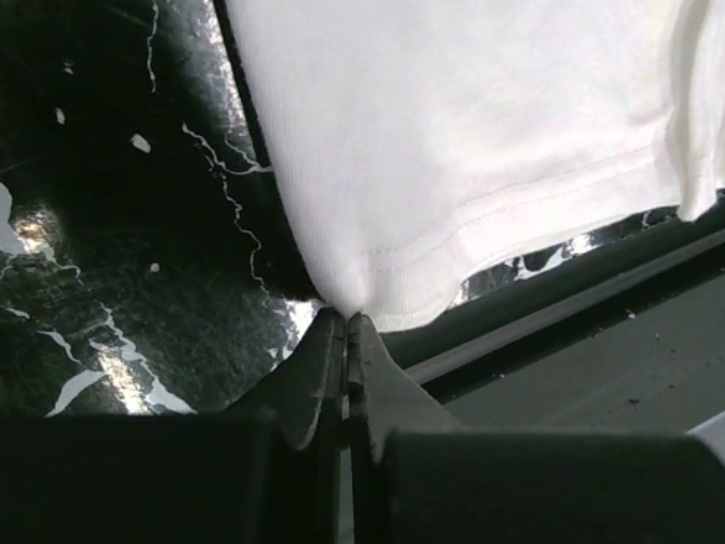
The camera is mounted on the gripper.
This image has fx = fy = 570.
What's the z-distance of the spot at (551, 367) from the camera?
Relative to the camera, the spot at (551, 367) sits at a depth of 22 centimetres.
What's the z-distance of the spot at (85, 486) from the camera?
Relative to the camera, the spot at (85, 486) sits at a depth of 3 centimetres.
What's the z-distance of the spot at (573, 127) from the camera?
Relative to the camera, the spot at (573, 127) sits at a depth of 15 centimetres.
What's the z-distance of the spot at (614, 481) from the camera?
Relative to the camera, the spot at (614, 481) sits at a depth of 3 centimetres.
What's the z-distance of the spot at (143, 198) from the camera?
Relative to the camera, the spot at (143, 198) sits at a depth of 12 centimetres.
What's the z-distance of the spot at (35, 225) from the camera?
Relative to the camera, the spot at (35, 225) sits at a depth of 11 centimetres.
How far is the spot at (551, 367) from the spot at (143, 198)?
The 3D distance between the spot at (551, 367) and the spot at (143, 198) comes to 17 centimetres.
What's the depth of the spot at (181, 366) in this frame?
The range from the camera to the spot at (181, 366) is 15 centimetres.
